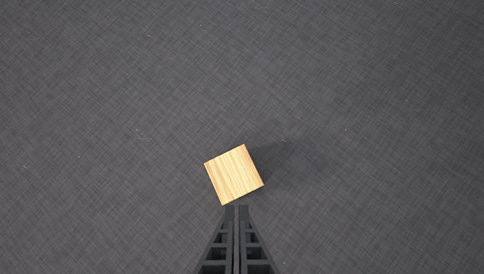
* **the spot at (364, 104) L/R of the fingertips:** right
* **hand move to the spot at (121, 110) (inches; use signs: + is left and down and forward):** (5.3, -1.0, 6.2)
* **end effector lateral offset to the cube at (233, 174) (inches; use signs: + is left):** 0.1
